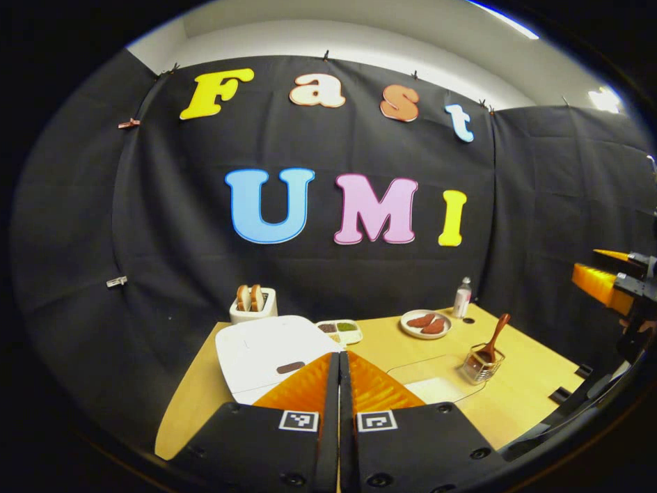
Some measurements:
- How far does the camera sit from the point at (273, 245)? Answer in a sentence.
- The point at (273, 245) lies at roughly 81.1 cm from the camera.
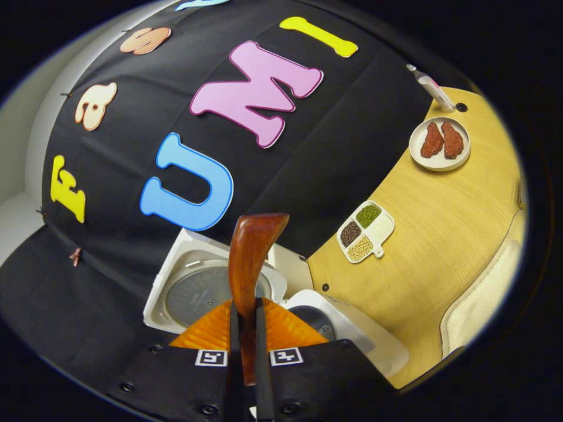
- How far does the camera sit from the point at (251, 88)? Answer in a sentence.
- The point at (251, 88) lies at roughly 42.8 cm from the camera.
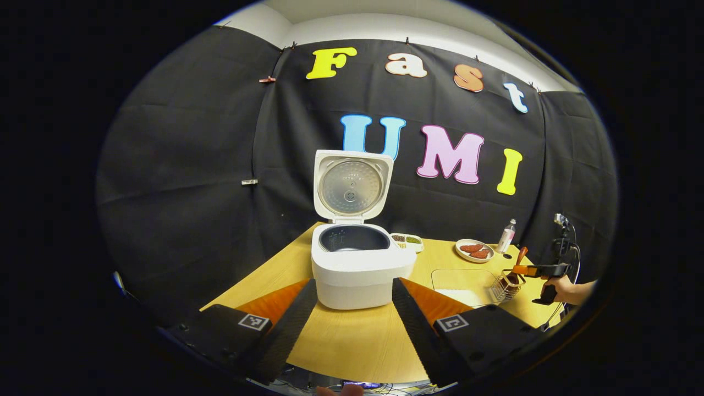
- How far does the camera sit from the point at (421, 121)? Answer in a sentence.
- The point at (421, 121) lies at roughly 76.8 cm from the camera.
